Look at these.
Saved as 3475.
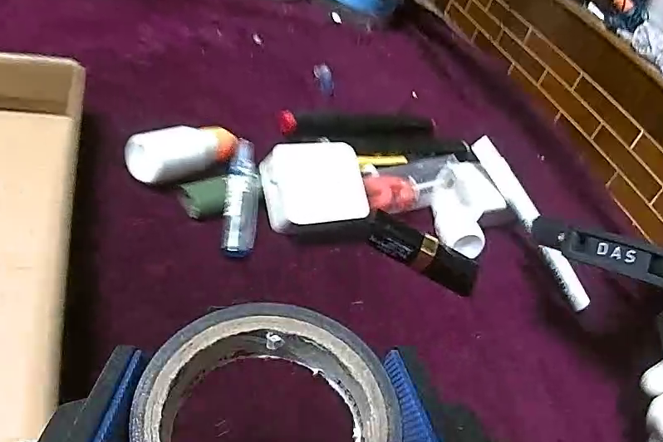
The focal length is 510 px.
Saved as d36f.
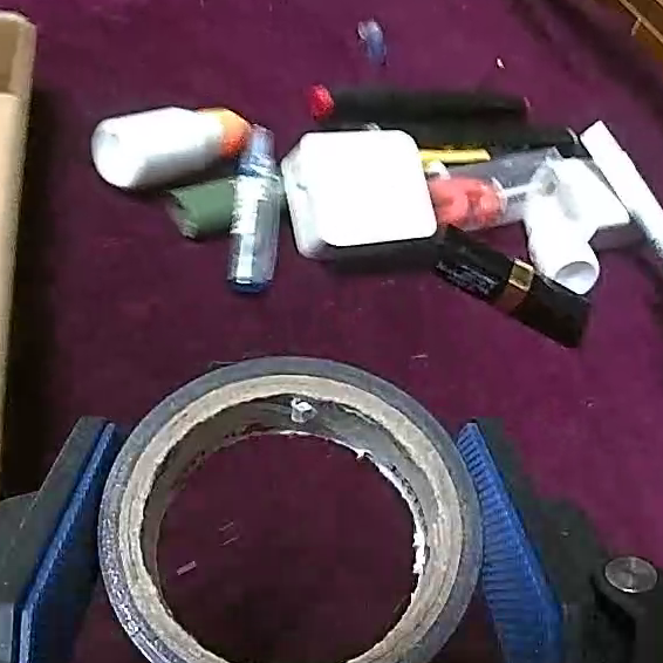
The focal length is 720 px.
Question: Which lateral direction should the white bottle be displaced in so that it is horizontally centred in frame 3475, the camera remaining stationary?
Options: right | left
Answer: right

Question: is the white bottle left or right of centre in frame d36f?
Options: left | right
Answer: left

